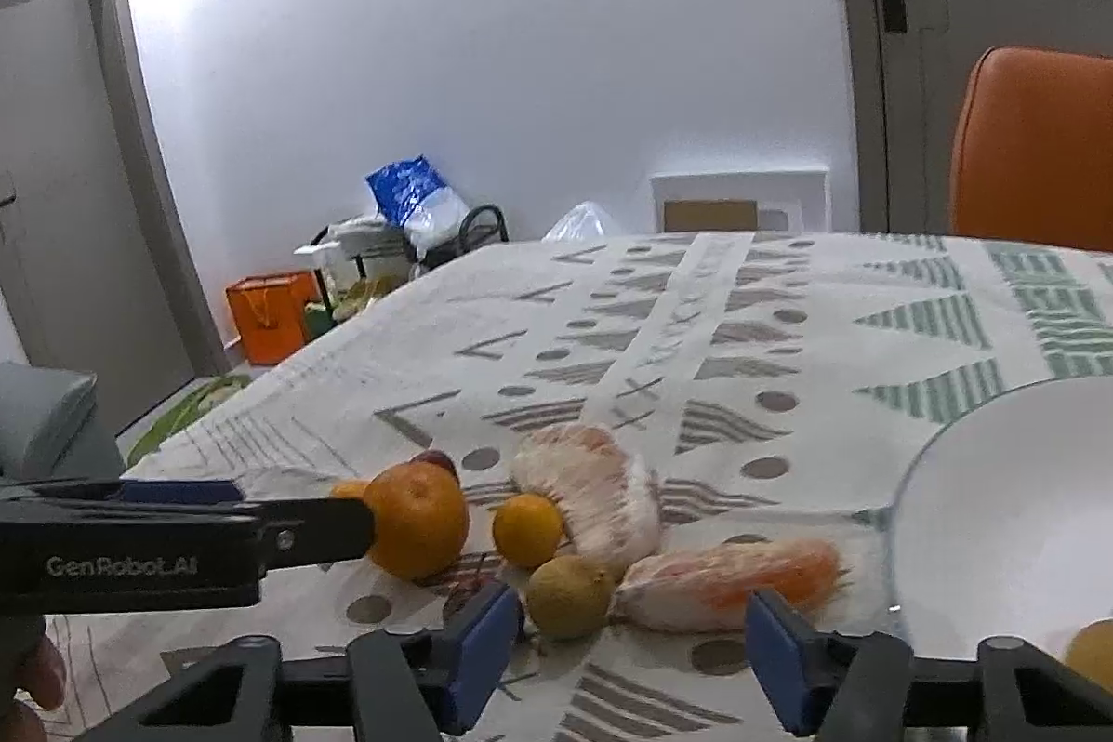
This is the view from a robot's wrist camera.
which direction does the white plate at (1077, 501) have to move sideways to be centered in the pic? Left
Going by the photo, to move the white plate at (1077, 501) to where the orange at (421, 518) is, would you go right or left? Left
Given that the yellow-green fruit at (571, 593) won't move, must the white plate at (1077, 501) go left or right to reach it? Left
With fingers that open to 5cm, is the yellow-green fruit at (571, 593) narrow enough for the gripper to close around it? Yes
